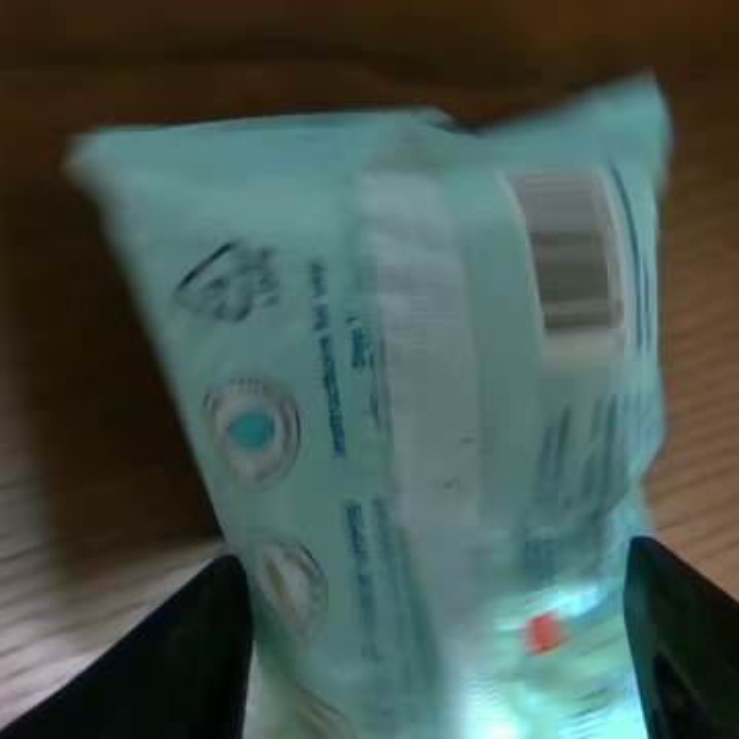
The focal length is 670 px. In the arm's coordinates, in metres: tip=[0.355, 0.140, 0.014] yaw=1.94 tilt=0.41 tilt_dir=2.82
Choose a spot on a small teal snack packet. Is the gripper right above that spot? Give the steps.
Small teal snack packet: at (389, 263)
Spot straight below the gripper: (419, 611)
Offset right in the image ≈ -0.006 m
Offset up in the image ≈ 0.048 m
Image right, in the arm's axes = (cos(yaw), sin(yaw)) = (cos(1.94), sin(1.94)) = (-0.361, 0.933)
Image up, in the arm's axes = (-sin(yaw), cos(yaw)) = (-0.933, -0.361)
Move = offset right * image right + offset up * image up = -0.006 * (-0.361, 0.933) + 0.048 * (-0.933, -0.361) = (-0.043, -0.023) m
New position = tip + move = (0.355, 0.140) + (-0.043, -0.023) = (0.312, 0.117) m
Length of the move = sqrt((-0.043)^2 + (-0.023)^2) = 0.049 m
Lined up (within 0.02 m)? 0.049 >= 0.02, so no
